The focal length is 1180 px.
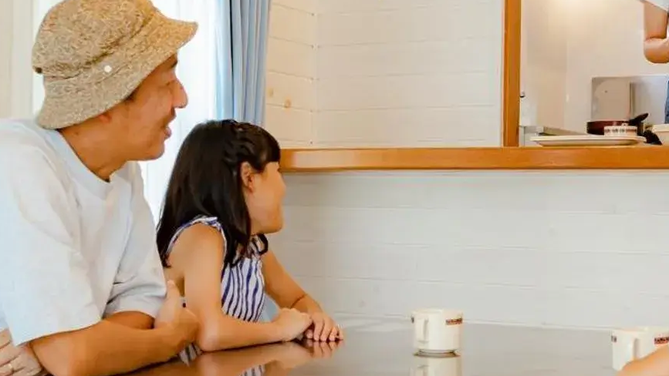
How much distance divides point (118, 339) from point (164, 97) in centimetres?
42

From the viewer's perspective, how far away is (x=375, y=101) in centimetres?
470

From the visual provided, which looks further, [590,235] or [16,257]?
[590,235]

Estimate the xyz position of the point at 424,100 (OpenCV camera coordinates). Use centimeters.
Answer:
(35, -34, 463)

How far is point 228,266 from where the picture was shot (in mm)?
2431

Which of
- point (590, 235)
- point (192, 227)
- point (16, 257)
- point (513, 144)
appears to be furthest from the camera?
point (513, 144)

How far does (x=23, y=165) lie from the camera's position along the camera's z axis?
1667 mm

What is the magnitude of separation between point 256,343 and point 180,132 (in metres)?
1.94

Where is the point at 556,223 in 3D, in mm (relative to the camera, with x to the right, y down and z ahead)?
(614, 99, 3247)

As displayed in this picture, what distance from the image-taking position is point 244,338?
1.96 meters

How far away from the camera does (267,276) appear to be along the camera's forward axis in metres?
2.57

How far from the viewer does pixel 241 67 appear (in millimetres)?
3980

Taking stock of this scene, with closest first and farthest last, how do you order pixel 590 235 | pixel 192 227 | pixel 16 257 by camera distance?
pixel 16 257, pixel 192 227, pixel 590 235

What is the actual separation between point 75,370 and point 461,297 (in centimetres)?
194

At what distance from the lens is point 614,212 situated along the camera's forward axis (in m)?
3.17

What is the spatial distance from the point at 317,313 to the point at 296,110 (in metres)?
2.62

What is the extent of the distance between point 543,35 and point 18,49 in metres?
3.73

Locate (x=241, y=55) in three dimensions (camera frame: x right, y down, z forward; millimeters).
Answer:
(-309, -446, 3992)

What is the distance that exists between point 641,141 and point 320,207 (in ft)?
3.29

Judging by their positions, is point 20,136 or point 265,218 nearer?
point 20,136

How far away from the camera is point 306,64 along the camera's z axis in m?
4.76

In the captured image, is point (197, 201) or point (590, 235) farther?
point (590, 235)

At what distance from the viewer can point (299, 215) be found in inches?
143
